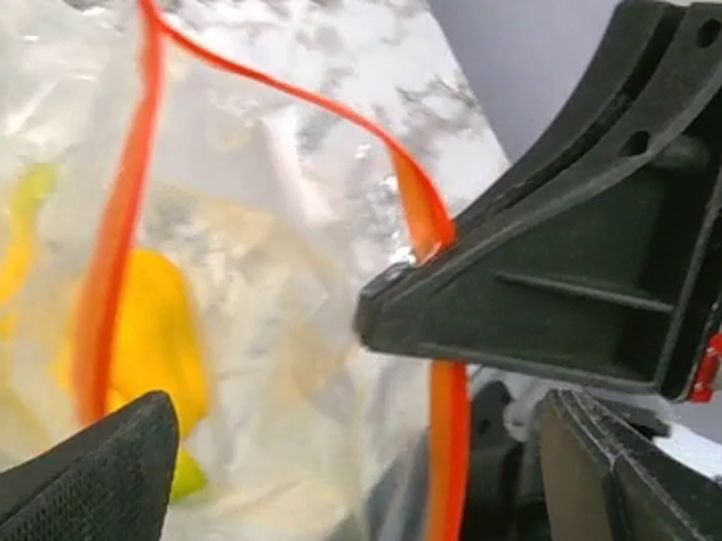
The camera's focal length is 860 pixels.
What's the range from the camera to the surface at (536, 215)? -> 20.9 centimeters
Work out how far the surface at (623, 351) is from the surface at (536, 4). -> 54.5 centimeters
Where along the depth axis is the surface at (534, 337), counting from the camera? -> 22.3 centimeters
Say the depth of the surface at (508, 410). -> 59.3 centimeters
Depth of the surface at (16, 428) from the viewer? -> 37.6 centimeters
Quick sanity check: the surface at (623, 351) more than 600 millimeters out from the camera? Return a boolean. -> false
